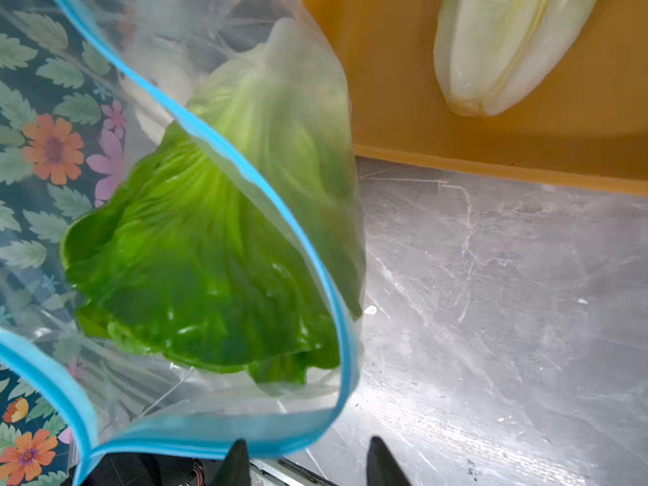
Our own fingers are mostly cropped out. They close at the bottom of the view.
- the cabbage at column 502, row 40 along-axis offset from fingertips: 19.9 cm
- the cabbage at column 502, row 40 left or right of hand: right
